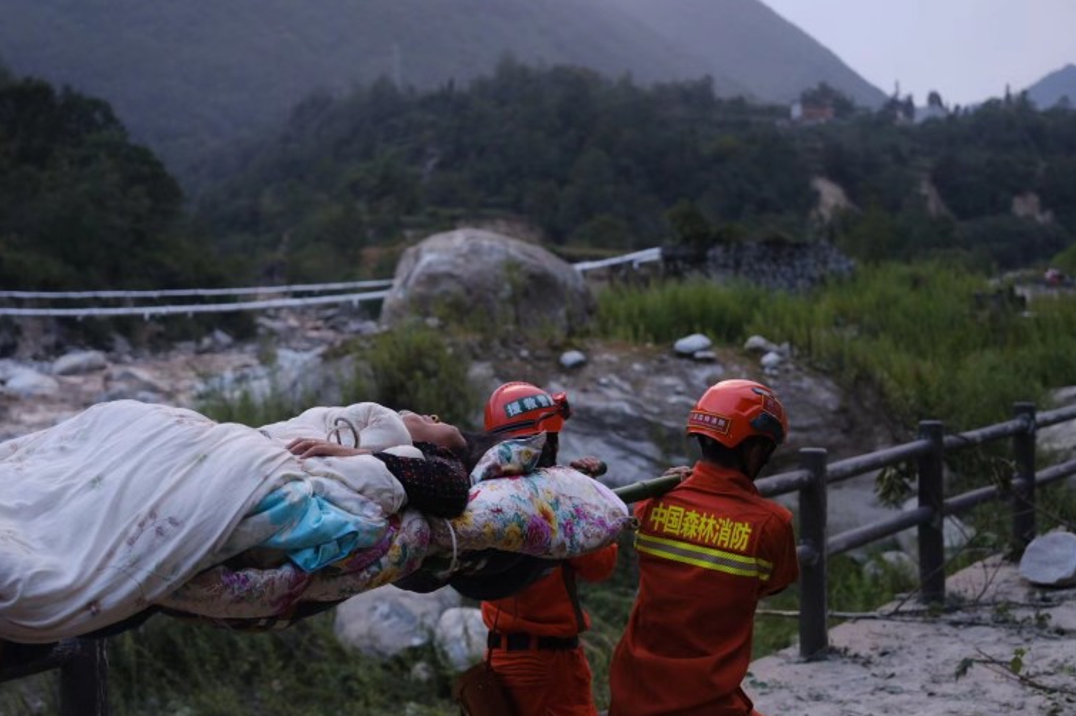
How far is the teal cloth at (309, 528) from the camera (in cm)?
252.9
